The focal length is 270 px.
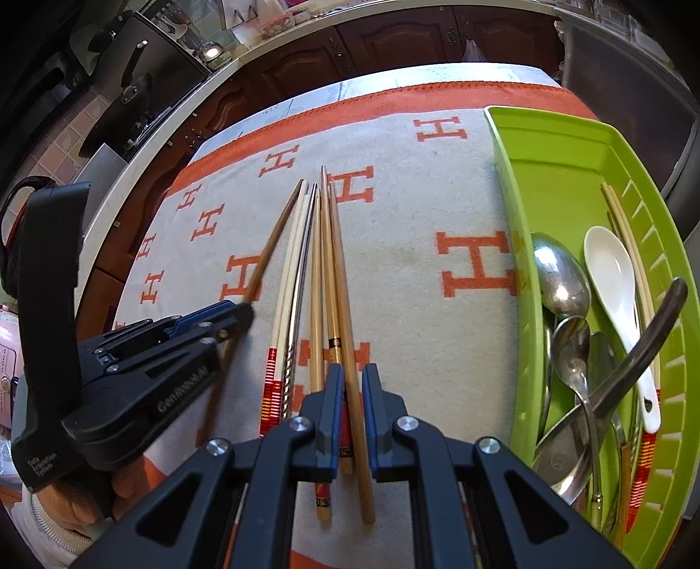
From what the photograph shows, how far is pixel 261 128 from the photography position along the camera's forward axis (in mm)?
330

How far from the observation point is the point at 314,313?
0.165 metres

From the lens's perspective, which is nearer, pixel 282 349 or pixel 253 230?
pixel 282 349

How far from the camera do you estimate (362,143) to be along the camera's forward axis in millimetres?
226

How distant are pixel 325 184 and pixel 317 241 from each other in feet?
0.209

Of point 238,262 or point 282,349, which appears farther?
point 238,262

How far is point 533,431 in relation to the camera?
6.7 centimetres

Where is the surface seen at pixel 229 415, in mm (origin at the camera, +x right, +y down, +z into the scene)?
(-86, 80, 163)

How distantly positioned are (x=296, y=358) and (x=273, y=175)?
0.200m

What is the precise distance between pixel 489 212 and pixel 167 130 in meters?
0.663

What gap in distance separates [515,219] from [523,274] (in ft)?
0.103

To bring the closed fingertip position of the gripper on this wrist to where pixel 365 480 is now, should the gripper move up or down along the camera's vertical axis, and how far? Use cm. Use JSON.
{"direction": "down", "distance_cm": 5.5}

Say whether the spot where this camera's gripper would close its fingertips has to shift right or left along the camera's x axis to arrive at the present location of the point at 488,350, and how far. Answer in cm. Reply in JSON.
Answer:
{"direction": "right", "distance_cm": 7.0}

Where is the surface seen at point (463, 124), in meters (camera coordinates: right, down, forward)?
(0.105, -0.166, 0.194)

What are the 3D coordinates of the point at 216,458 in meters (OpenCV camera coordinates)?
(-0.038, 0.045, 0.060)

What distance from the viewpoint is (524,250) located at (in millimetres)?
97

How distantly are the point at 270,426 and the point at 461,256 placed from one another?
0.155m

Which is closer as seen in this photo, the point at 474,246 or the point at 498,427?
the point at 498,427

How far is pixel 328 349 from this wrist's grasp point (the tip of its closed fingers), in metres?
0.031

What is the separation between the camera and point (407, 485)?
112 millimetres

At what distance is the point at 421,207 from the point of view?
173mm

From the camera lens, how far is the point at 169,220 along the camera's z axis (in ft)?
1.069

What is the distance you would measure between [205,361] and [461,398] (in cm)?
12.3

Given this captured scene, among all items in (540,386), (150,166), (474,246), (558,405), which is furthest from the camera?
(150,166)

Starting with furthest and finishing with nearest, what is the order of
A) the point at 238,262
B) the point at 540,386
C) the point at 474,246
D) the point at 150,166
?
the point at 150,166
the point at 238,262
the point at 474,246
the point at 540,386

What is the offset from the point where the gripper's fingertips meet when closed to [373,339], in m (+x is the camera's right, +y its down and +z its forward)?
(0.012, -0.015, 0.020)

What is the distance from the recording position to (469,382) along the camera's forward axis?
0.402ft
